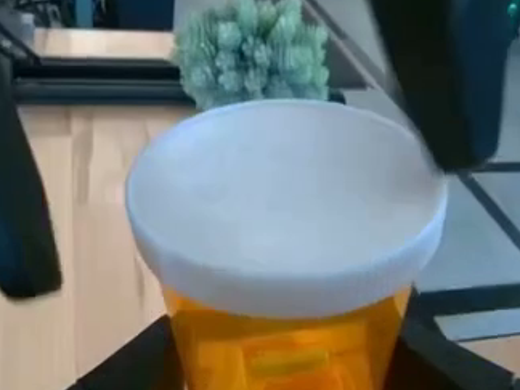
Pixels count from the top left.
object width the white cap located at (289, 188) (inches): 1.9
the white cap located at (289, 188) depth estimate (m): 0.083
